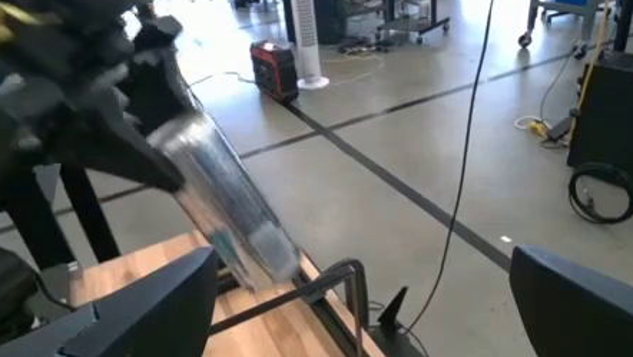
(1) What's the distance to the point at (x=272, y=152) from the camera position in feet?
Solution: About 9.7 feet.
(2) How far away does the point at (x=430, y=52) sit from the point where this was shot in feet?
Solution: Maybe 14.3 feet.
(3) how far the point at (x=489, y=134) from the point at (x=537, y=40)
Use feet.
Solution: Around 6.7 feet, point to point.
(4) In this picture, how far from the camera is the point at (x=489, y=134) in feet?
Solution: Approximately 9.3 feet.
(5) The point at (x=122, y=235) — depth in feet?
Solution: Roughly 7.7 feet.
